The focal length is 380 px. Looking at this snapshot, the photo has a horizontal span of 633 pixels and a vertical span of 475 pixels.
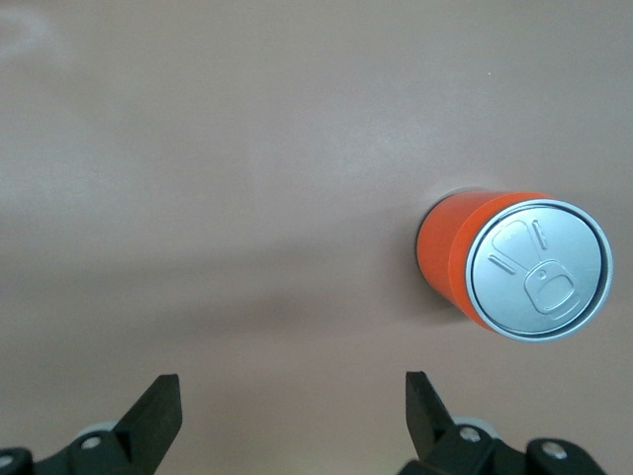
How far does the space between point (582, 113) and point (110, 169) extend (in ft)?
2.499

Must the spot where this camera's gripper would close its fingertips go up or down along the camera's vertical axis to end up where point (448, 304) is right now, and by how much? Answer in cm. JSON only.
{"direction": "down", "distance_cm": 5.0}

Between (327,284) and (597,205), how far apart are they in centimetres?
45.8

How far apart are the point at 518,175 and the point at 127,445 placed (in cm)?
64.9

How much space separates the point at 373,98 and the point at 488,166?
0.214 meters

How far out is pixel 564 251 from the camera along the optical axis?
42.6 centimetres

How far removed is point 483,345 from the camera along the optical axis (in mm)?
653

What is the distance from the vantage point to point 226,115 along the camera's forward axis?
23.92 inches

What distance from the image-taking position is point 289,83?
60.0 centimetres

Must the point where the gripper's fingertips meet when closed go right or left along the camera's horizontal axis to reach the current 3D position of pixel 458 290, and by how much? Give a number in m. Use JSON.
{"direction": "right", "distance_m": 0.179}

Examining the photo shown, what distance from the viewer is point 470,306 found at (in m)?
0.446

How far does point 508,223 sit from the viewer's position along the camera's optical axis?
424mm

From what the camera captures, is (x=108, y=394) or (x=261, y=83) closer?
(x=261, y=83)

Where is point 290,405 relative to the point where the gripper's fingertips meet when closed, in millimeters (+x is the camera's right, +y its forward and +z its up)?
(-40, 509, -233)

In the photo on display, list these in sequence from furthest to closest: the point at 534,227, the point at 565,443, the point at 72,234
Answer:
the point at 72,234 → the point at 534,227 → the point at 565,443

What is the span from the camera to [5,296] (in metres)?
0.653

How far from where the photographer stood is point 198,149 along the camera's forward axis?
0.616m

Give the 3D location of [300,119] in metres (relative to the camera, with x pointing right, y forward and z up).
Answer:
(-0.030, 0.607, 0.190)

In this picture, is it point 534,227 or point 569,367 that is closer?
point 534,227

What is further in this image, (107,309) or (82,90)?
(107,309)

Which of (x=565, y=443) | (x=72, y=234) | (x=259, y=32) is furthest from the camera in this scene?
(x=72, y=234)

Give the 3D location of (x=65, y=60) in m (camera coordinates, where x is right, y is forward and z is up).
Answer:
(-0.401, 0.601, 0.282)

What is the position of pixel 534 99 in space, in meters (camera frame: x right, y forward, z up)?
(0.339, 0.597, 0.220)

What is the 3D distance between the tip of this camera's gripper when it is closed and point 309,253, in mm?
474

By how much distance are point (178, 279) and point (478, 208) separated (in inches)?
18.86

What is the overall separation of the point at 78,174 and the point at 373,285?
20.47 inches

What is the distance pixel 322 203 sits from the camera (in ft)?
2.049
